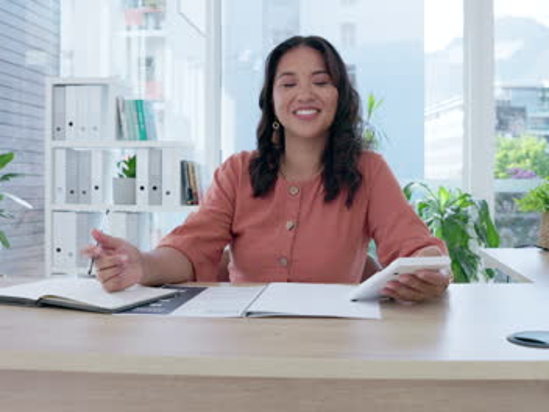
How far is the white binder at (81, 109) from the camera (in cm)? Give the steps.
Opposite edges: (81, 84), (81, 139)
Real size ≈ 28.4 cm
Size in the image = 139 - 84 = 55 px
Focal length ≈ 620 px
Distance = focal length × real size / size in the image = 620 × 28.4 / 55 = 320.1 cm
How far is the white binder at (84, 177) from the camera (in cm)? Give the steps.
Opposite edges: (84, 150), (84, 204)
Real size ≈ 28.4 cm
Size in the image = 204 - 150 = 54 px
Distance = focal length × real size / size in the image = 620 × 28.4 / 54 = 326.1 cm
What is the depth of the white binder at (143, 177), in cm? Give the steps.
Opposite edges: (142, 149), (141, 206)
Real size ≈ 29.1 cm
Size in the image = √((142 - 141)² + (206 - 149)²) = 57 px
Distance = focal length × real size / size in the image = 620 × 29.1 / 57 = 316.5 cm
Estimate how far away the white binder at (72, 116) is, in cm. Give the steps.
Opposite edges: (72, 85), (72, 140)
Real size ≈ 28.6 cm
Size in the image = 140 - 85 = 55 px
Distance = focal length × real size / size in the image = 620 × 28.6 / 55 = 322.4 cm
